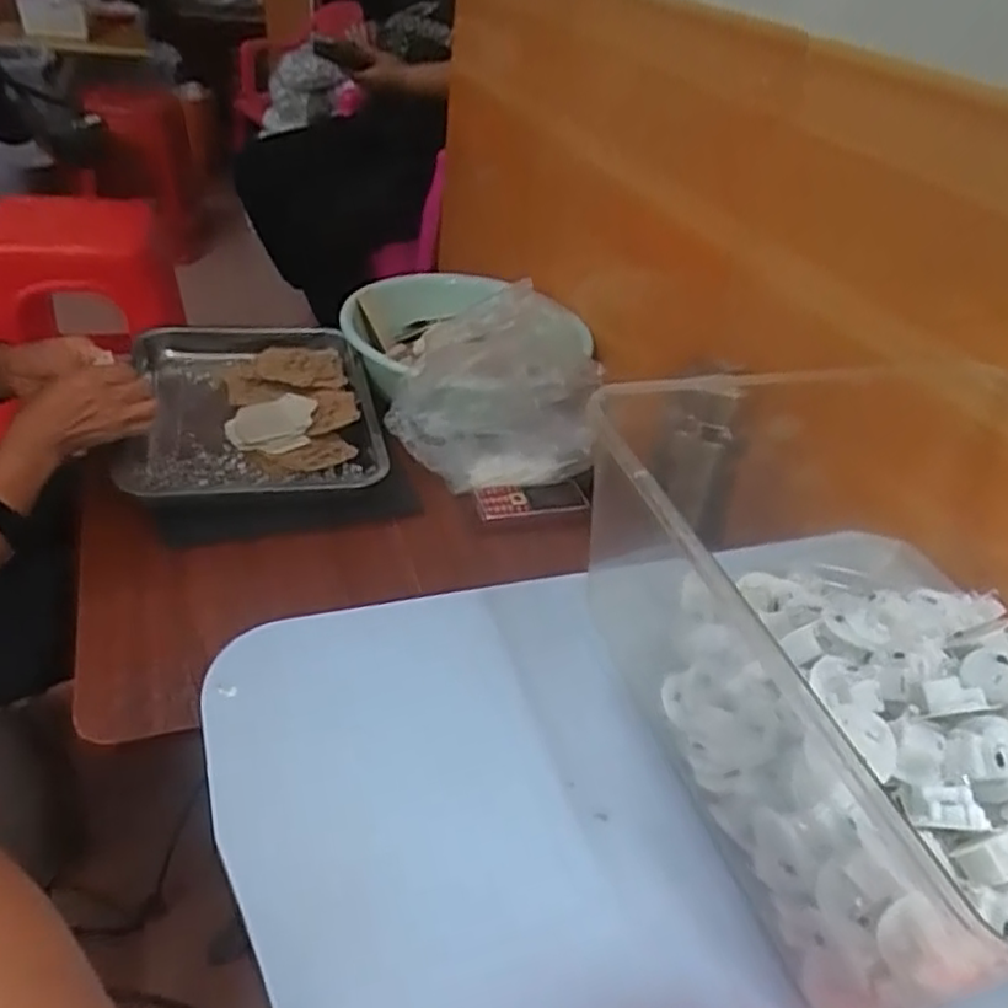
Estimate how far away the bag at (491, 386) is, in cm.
86.7
